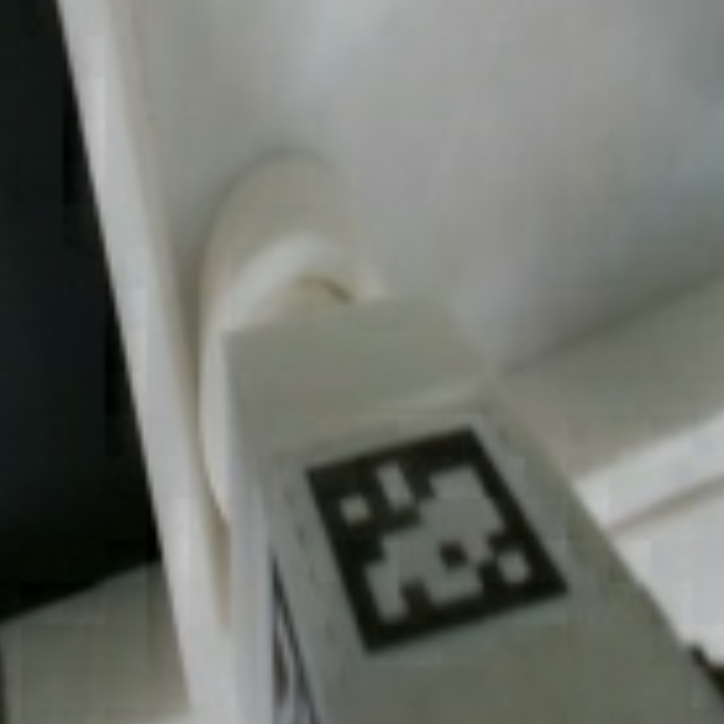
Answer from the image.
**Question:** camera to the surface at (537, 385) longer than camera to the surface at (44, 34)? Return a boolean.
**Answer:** true

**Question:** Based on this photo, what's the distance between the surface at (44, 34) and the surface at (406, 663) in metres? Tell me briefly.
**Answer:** I'd say 0.099 m.

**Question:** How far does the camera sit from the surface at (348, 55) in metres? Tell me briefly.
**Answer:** Estimated at 0.144 m.

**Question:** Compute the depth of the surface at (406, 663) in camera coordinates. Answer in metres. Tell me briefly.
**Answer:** Its depth is about 0.069 m.

